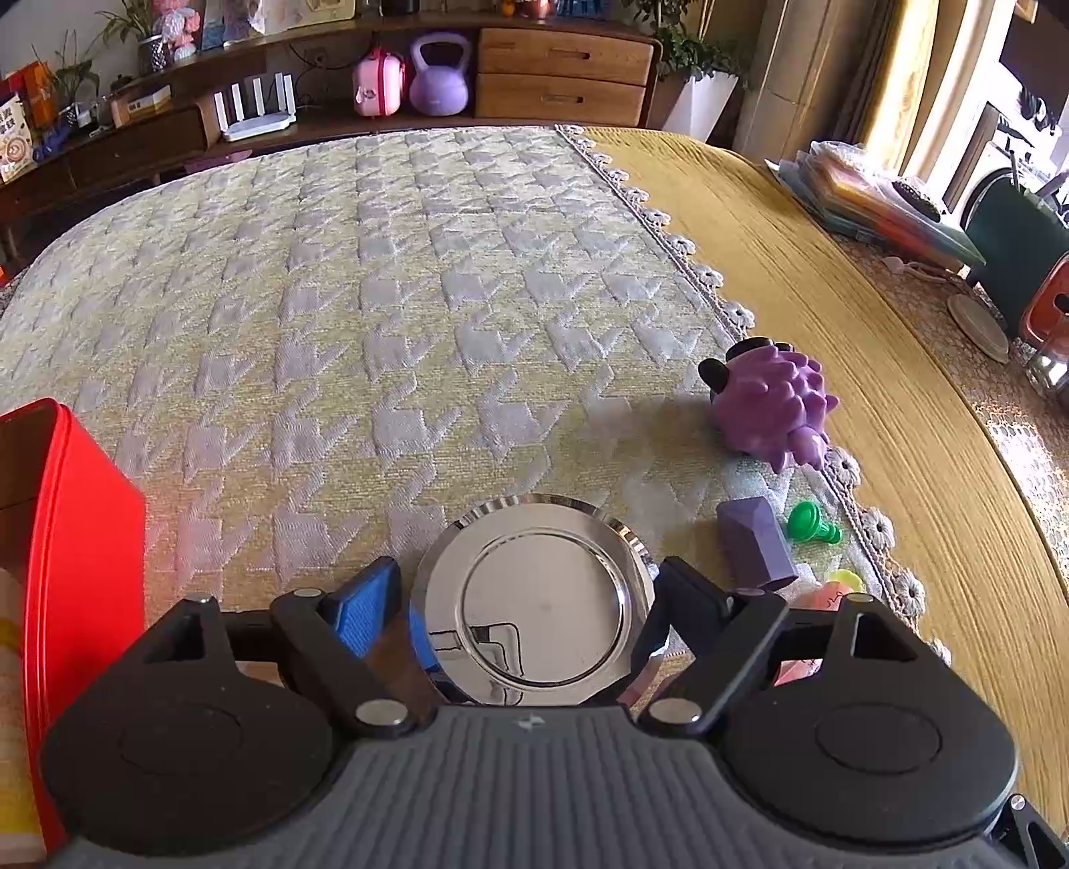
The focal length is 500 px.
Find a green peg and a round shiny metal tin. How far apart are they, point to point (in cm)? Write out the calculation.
Green peg: at (811, 523), depth ≈ 17.3 cm
Round shiny metal tin: at (534, 593), depth ≈ 13.0 cm
Difference in the image plane ≈ 11.0 cm
Depth difference = 17.3 − 13.0 = 4.3 cm
Straight-line distance = √(difference in the image plane² + depth difference²) = √(11.0² + 4.3²) = 11.8 cm
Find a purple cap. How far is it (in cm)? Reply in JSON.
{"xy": [754, 540], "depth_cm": 16.3}
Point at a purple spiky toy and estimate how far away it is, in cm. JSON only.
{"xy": [776, 402], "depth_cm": 17.2}
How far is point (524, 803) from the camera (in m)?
0.045
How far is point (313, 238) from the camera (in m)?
0.273
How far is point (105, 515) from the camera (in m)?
0.129
